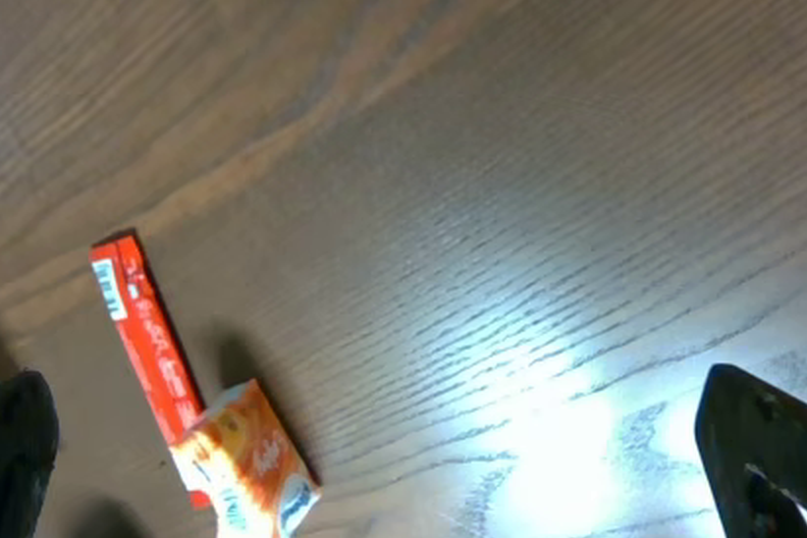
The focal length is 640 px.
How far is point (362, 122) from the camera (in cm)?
28.8
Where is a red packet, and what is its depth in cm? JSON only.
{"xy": [120, 266], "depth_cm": 33.8}
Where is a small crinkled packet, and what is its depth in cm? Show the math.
Position in the image: (238, 460)
Edges: (208, 495), (293, 445)
Size in the image = sqrt((293 - 208)^2 + (495 - 445)^2) = 99 px
Real size ≈ 5.0 cm
Distance from the camera = focal length * real size / size in the image = 640 * 5.0 / 99 = 32.3 cm
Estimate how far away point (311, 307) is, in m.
0.318
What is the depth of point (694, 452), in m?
0.279
